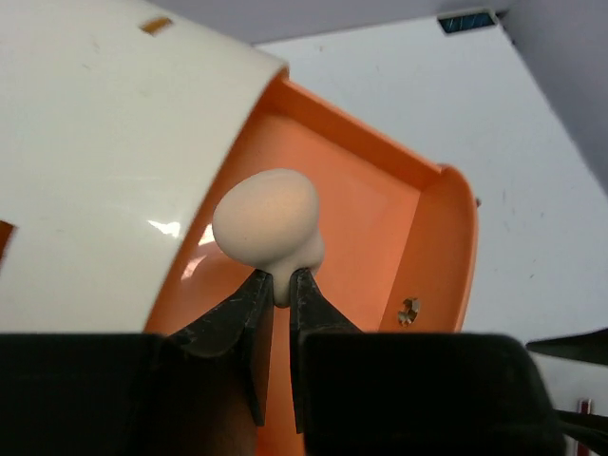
distance from the drawer at 385,203 to the sponge at 268,221 is roughly 14 cm
The sponge at 268,221 and the drawer at 385,203 differ in depth, and the closer of them is the sponge.
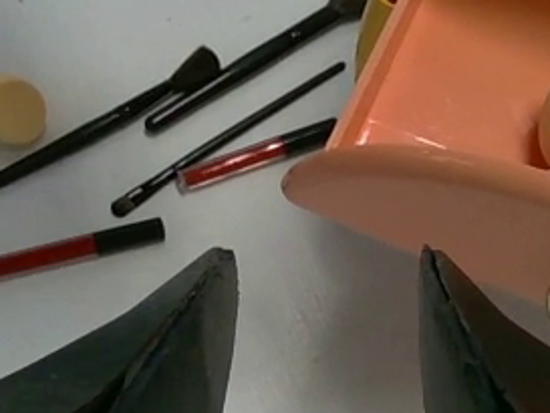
distance from the point at 39,262 to the point at 117,264 is roughly 4 cm
The point at 428,168 and the point at 89,301 differ in depth, and the closer of them is the point at 428,168.
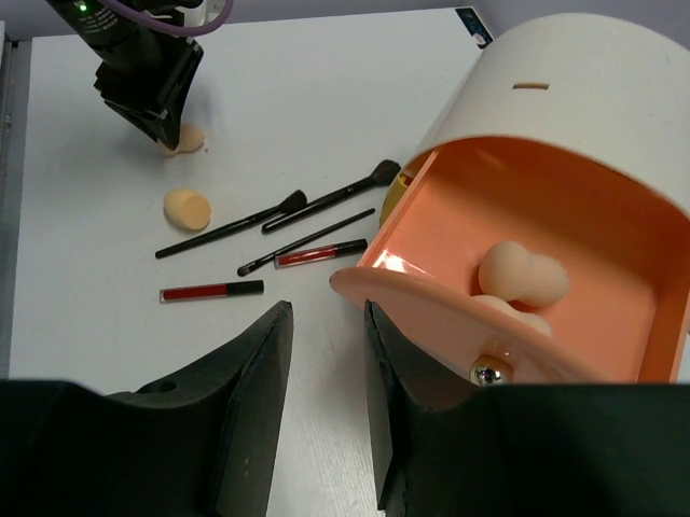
distance from the open orange drawer at 561,248 to the point at 460,161 is roughly 10 cm
The open orange drawer at 561,248 and the point at 201,330 differ in depth, and the closer of them is the open orange drawer at 561,248.
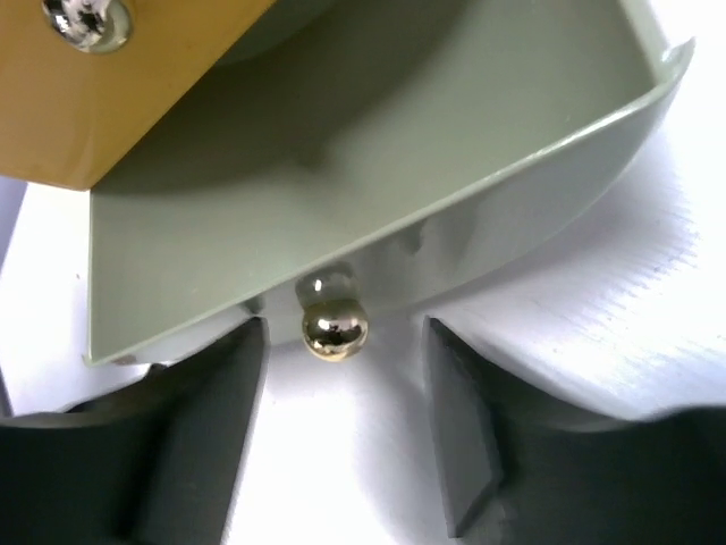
distance from the shiny gold knob at 334,327 to the point at 161,199 is roughly 13 cm
The shiny gold knob at 334,327 and the point at 208,261 differ in depth, and the closer of them is the shiny gold knob at 334,327.
